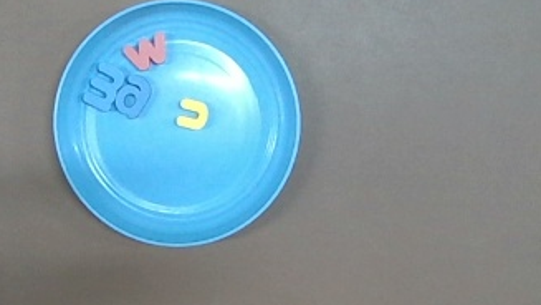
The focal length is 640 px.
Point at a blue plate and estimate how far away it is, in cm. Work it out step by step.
Location: (177, 110)
Opposite edges: (90, 35), (264, 210)
Size in the image = √((264 - 90)² + (210 - 35)²) = 247 px
Physical size ≈ 19.7 cm
Depth = focal length · physical size / size in the image = 640 · 19.7 / 247 = 51.0 cm
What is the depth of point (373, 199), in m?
0.543
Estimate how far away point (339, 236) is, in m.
0.549
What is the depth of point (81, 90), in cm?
51.9
